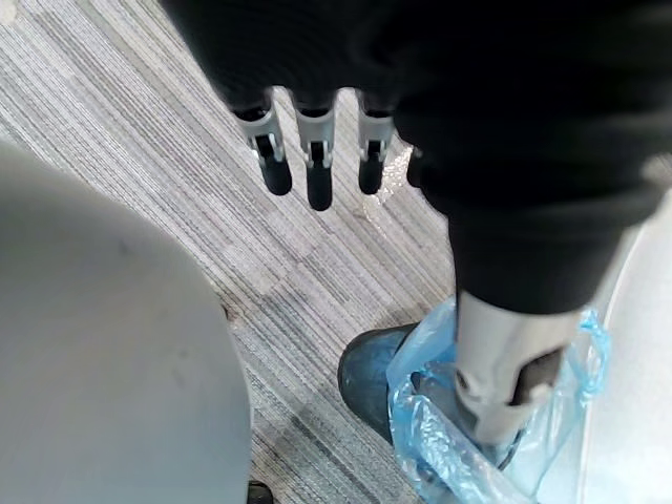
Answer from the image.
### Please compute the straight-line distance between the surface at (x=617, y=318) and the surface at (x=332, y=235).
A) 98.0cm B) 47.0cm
B

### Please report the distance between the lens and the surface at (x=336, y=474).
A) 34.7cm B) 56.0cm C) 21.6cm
B

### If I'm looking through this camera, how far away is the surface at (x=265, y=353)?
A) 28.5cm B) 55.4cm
B

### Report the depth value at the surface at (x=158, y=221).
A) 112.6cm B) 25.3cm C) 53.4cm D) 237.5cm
C

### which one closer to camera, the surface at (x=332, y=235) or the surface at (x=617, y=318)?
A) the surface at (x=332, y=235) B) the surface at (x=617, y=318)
B

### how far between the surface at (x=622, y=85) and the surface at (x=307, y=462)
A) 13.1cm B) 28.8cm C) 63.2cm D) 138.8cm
C

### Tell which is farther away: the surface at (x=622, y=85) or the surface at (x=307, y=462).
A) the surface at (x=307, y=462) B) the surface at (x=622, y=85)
A

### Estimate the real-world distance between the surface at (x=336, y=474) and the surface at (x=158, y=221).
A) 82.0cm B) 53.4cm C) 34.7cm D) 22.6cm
B

